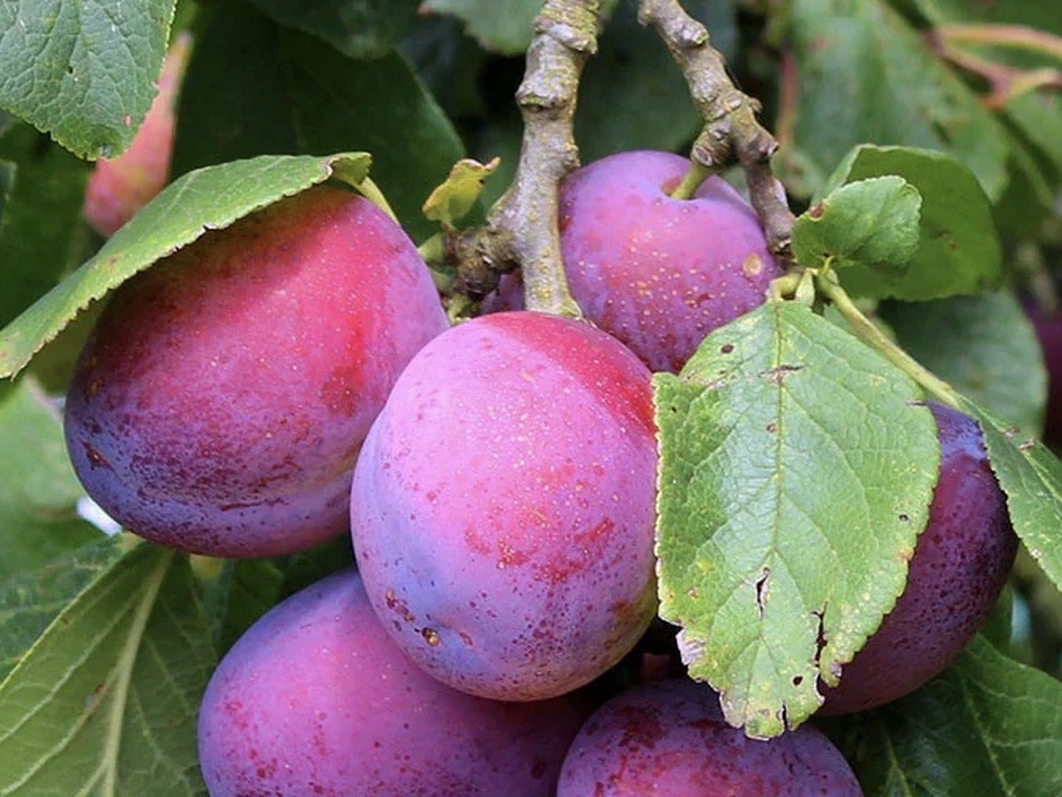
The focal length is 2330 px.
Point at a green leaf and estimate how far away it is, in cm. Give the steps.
Position in the image: (786, 507)
Edges: (761, 734), (808, 308)
Apparent size = √((808 - 761)² + (734 - 308)²) = 429 px
Real size ≈ 5.6 cm
Depth = focal length × real size / apparent size = 2330 × 5.6 / 429 = 30.4 cm
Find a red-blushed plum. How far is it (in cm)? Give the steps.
Position in the image: (512, 507)
Edges: (499, 696), (524, 311)
Apparent size = √((524 - 499)² + (696 - 311)²) = 386 px
Real size ≈ 5.0 cm
Depth = focal length × real size / apparent size = 2330 × 5.0 / 386 = 30.2 cm
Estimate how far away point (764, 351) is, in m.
0.319
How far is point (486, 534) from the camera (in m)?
0.295
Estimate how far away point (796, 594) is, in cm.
30.1
